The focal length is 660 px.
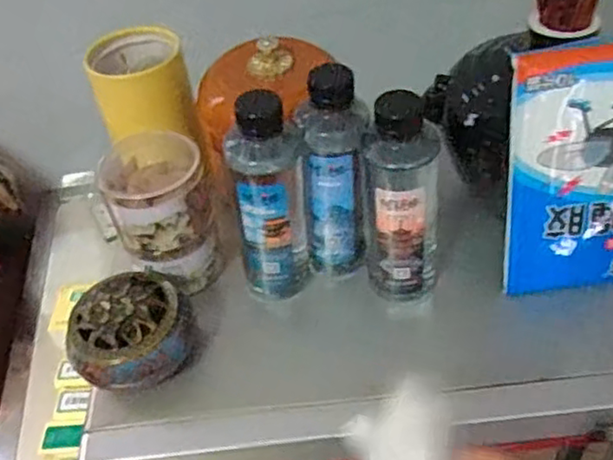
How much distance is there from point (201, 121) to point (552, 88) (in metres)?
0.28

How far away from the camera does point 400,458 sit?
0.882 ft

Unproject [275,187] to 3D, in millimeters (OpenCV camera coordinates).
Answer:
(-21, -30, 458)

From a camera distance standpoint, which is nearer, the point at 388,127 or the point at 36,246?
the point at 388,127

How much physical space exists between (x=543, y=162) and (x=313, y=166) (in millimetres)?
160

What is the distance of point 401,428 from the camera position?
0.27m

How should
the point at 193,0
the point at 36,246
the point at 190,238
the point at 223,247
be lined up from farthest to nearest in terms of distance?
the point at 193,0 > the point at 36,246 > the point at 223,247 > the point at 190,238

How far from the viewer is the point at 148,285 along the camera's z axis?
0.49 metres

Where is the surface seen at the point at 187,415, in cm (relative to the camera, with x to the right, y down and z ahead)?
(-8.7, 13.6, 49.2)

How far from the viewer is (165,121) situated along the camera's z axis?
592mm

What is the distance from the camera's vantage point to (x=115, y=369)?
467mm

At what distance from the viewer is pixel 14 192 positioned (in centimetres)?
107.9

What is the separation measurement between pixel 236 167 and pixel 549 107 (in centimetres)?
21.4

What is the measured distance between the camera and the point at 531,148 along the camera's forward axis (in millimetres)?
452

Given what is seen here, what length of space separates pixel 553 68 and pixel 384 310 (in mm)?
230

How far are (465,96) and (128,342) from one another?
1.052 ft

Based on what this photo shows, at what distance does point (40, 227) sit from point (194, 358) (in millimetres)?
663

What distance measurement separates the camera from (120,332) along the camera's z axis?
463 millimetres

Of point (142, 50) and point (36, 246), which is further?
point (36, 246)

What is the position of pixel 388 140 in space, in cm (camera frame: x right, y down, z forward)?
(5.4, -5.9, 43.8)

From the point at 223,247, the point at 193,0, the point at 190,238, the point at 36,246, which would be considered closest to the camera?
the point at 190,238

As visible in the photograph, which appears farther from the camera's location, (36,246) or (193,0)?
(193,0)

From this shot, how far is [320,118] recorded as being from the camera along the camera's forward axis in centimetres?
46.0
